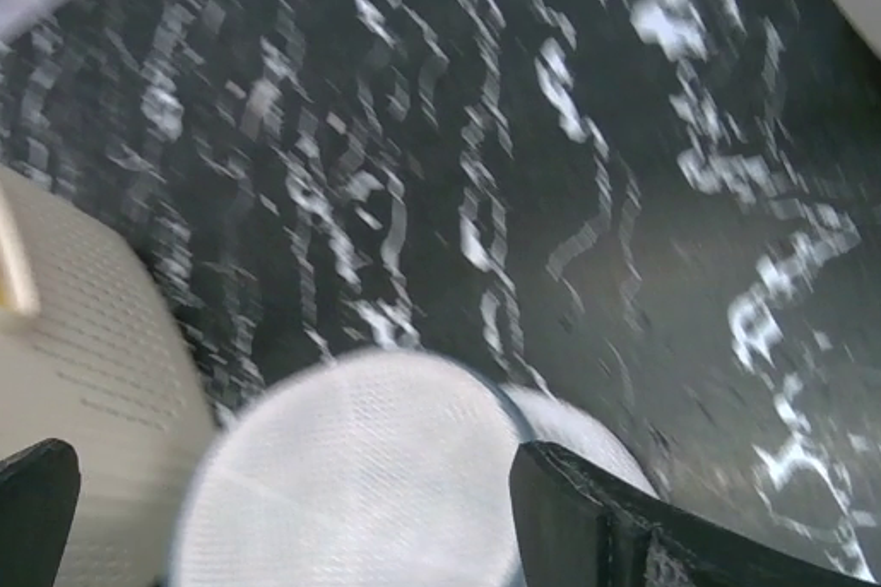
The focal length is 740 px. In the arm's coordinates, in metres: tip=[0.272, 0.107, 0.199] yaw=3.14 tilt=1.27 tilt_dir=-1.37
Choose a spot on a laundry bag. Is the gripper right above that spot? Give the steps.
Laundry bag: at (342, 534)
Going straight down, the gripper lands at: (556, 537)
Offset right in the image: about -0.072 m
Offset up in the image: about 0.002 m
Image right, in the arm's axes = (cos(yaw), sin(yaw)) = (cos(3.14), sin(3.14)) = (-1.000, 0.002)
Image up, in the arm's axes = (-sin(yaw), cos(yaw)) = (-0.002, -1.000)
Move = offset right * image right + offset up * image up = -0.072 * (-1.000, 0.002) + 0.002 * (-0.002, -1.000) = (0.072, -0.002) m
Goal = tip + move = (0.272, 0.107) + (0.072, -0.002) = (0.344, 0.105) m
Distance to move = sqrt(0.072^2 + (-0.002)^2) = 0.072 m
Lined up (within 0.02 m)? 0.072 >= 0.02, so no
